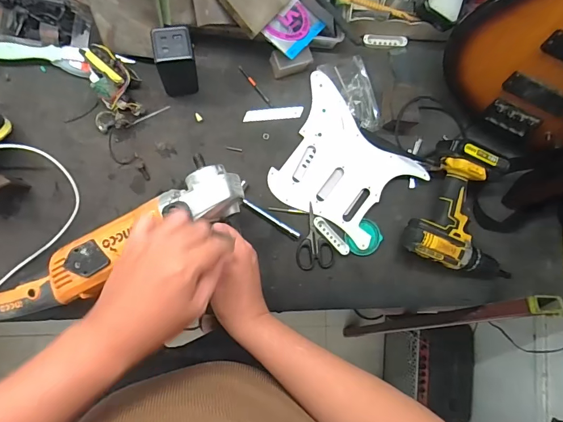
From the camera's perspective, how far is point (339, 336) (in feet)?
4.689

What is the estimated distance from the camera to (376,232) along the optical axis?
2.249ft

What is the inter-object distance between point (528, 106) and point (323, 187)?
14.12 inches

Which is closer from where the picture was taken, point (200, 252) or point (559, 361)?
point (200, 252)

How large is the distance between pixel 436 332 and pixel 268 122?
975 millimetres

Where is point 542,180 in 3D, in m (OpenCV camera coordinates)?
(0.470, -0.055, 0.693)

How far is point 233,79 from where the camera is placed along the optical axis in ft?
2.170

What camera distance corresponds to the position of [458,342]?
50.02 inches

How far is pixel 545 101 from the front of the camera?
61.3 cm

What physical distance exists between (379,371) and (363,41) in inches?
48.76

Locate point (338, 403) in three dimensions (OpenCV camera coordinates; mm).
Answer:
(59, 199, 397)

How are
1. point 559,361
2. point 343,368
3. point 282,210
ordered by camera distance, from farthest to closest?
point 559,361 > point 282,210 > point 343,368

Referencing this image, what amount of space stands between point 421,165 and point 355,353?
37.60 inches

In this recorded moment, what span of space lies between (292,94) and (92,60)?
0.320m

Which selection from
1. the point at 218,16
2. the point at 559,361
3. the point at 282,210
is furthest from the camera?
the point at 559,361

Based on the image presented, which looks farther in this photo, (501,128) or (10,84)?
(501,128)

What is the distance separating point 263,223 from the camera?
65.0cm

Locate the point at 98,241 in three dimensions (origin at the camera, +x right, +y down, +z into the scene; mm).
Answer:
(-242, 40, 508)

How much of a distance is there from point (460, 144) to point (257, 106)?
34.2 cm

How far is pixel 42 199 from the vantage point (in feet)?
1.997

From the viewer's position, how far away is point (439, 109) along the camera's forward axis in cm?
71.3

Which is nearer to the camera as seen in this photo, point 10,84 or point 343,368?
point 343,368

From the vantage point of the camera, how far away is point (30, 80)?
0.612 meters
